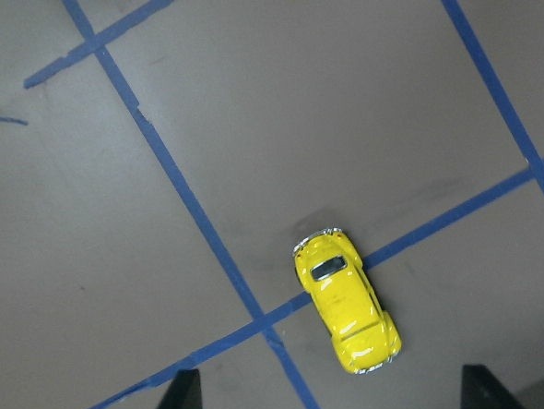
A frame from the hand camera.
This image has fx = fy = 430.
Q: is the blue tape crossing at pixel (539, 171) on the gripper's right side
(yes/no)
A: yes
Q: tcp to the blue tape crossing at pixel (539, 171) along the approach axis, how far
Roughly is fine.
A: 7 in forward.
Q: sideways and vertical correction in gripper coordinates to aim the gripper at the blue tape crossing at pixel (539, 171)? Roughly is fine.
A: 7 in right / 3 in up.
